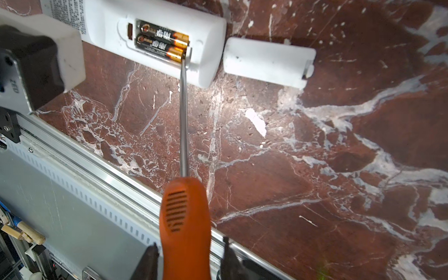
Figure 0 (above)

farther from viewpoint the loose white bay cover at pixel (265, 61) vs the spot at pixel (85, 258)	The spot at pixel (85, 258)
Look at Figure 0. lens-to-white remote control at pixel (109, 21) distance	16.0 centimetres
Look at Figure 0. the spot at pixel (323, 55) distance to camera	15.4 centimetres
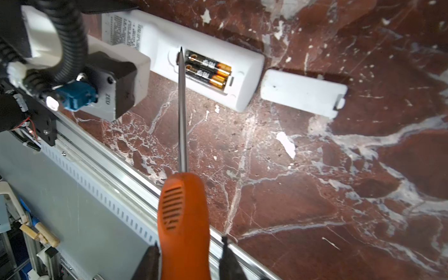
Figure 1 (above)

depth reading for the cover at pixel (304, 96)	18.7 centimetres
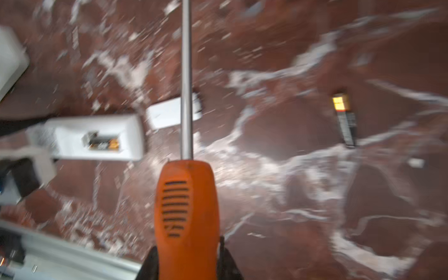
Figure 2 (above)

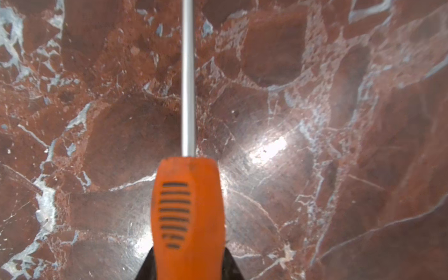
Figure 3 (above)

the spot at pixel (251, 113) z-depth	12.3 centimetres
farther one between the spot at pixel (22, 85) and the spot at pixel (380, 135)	The spot at pixel (380, 135)
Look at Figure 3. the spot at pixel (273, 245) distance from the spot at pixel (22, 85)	17.8 centimetres
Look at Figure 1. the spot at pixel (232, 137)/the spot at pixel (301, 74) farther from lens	The spot at pixel (232, 137)
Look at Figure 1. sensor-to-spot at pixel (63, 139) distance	36.2 centimetres
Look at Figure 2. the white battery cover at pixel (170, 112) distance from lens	22.3 centimetres
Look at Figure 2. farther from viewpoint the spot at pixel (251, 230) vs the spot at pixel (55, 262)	The spot at pixel (55, 262)
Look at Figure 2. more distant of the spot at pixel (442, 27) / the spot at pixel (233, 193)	The spot at pixel (233, 193)
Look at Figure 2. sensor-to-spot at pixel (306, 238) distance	24.2 centimetres
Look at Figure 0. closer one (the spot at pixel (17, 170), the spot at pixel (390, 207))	The spot at pixel (390, 207)
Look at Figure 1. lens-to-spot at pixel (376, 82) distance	17.5 centimetres
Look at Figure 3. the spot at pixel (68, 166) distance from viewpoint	11.8 centimetres
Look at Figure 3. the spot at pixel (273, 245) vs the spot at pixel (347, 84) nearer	The spot at pixel (347, 84)
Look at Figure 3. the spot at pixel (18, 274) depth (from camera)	13.8 centimetres
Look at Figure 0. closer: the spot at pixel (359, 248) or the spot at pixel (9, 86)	The spot at pixel (9, 86)
